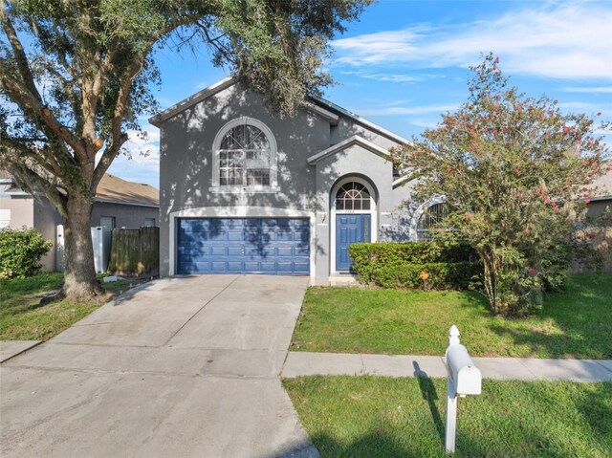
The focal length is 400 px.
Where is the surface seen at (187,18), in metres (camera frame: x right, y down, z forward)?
(-2.70, -4.81, 9.16)

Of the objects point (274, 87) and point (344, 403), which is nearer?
point (344, 403)

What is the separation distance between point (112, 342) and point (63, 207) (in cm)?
427

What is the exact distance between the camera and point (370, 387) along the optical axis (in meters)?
4.98

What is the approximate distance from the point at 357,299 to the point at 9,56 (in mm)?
9538

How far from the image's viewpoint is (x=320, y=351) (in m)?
6.48

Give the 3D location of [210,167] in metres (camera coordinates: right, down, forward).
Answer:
(-3.30, -2.12, 13.91)

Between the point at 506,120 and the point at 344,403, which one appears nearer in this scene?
the point at 344,403

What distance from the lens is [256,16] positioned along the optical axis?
858 centimetres

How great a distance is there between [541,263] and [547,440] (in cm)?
451

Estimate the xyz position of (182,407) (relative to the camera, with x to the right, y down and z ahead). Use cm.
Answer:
(-142, 205, 460)

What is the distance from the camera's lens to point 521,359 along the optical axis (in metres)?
6.12

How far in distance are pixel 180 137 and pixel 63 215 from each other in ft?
18.2

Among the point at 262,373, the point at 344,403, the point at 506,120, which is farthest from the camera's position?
the point at 506,120

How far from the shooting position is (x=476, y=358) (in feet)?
20.2

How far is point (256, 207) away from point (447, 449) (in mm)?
10925

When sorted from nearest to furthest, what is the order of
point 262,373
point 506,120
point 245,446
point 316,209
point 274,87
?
point 245,446, point 262,373, point 506,120, point 274,87, point 316,209

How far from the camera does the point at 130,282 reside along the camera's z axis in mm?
12945

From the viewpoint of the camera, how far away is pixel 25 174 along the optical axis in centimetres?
852

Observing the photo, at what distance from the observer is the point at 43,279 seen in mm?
12703

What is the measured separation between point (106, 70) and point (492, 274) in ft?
31.7

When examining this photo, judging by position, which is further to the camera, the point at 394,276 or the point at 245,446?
the point at 394,276

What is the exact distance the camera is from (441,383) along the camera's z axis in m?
5.11
